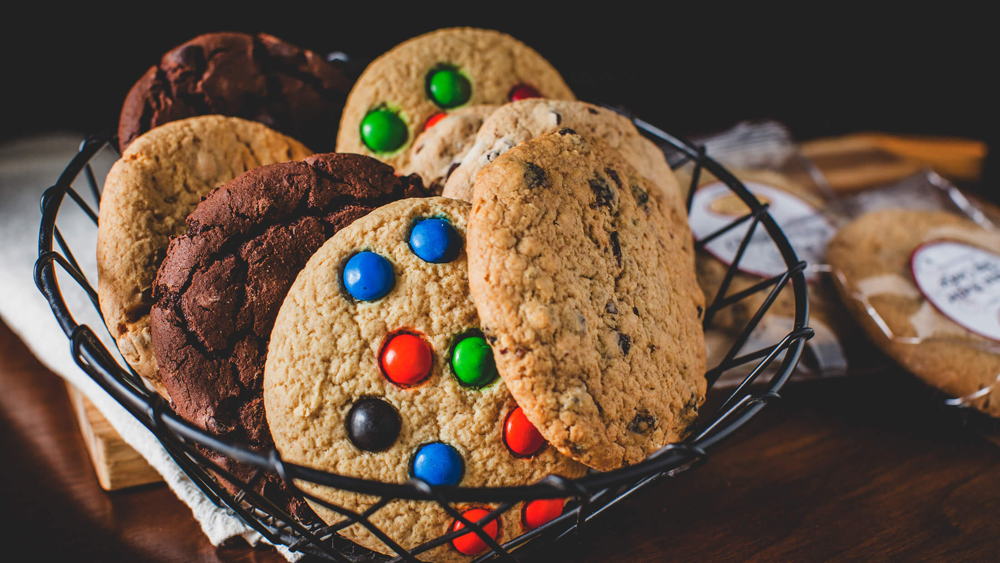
Q1. From where this photo was taken, how far away is the point at 464,425?
A1. 16.6 cm.

Q2. Need the farther of the round label sticker at 760,244 and the m&m cookie at 439,88 from the camera.
A2. The round label sticker.

Q3. Give me the range from the camera to the point at 949,446.
A3. 22.6 cm.

Q4. Checking: how far is the point at 866,285 from my camera right now?
A4. 25.2 cm.

Q5. Camera-to-point at 69,41 range?
A5. 31.5 cm.

Q6. How far apart are the round label sticker at 760,244 and the m&m cookie at 439,88 in real space, point to point?
A6. 12.5 cm.

